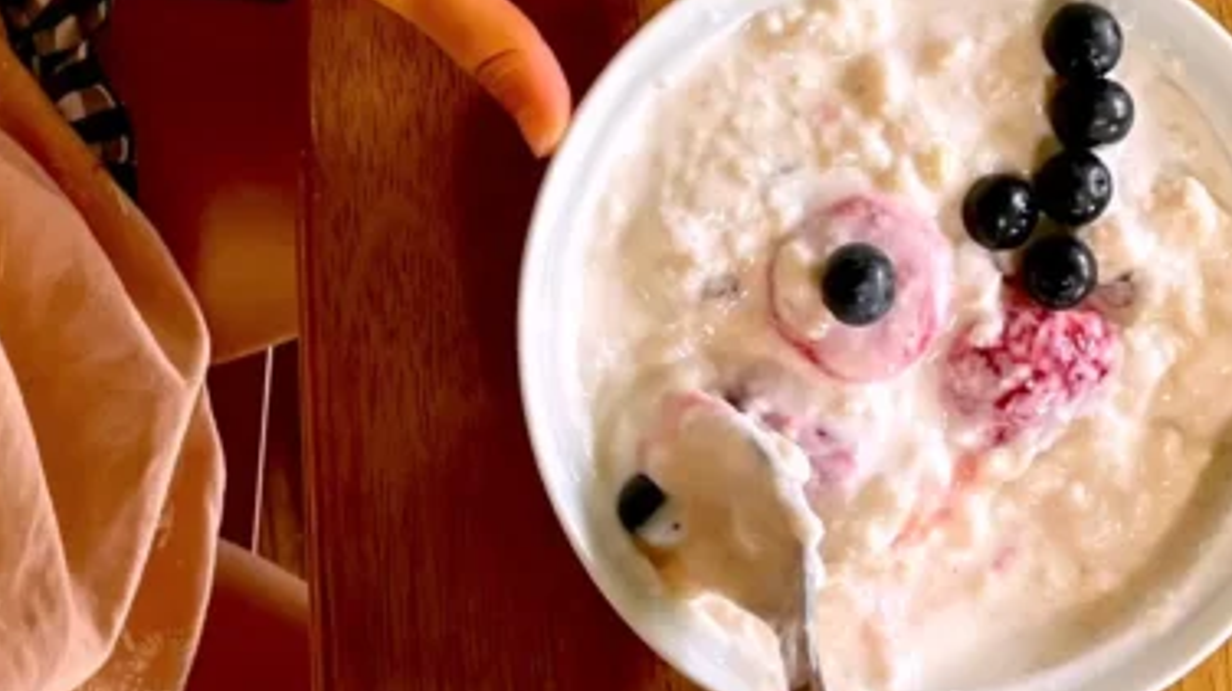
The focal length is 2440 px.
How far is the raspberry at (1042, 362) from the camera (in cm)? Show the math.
Edges: (965, 428), (1098, 306)
Physical size ≈ 4.4 cm
Apparent size = √((1098 - 965)² + (428 - 306)²) = 180 px
Distance = focal length · physical size / apparent size = 2440 · 4.4 / 180 = 59.6 cm
